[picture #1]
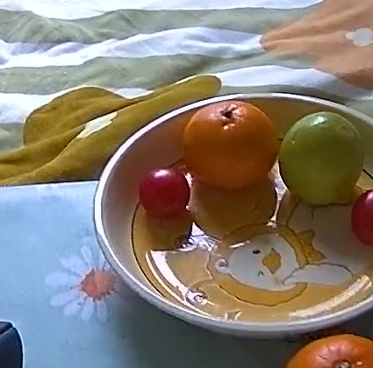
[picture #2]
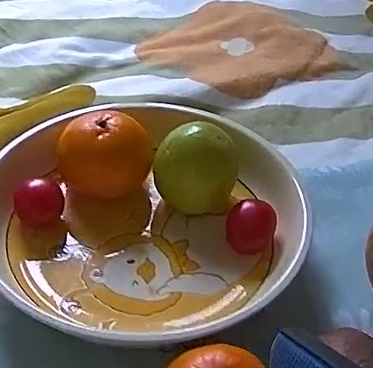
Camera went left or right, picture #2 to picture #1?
left

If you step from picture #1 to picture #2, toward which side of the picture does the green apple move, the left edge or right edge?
left edge

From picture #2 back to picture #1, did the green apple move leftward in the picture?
no

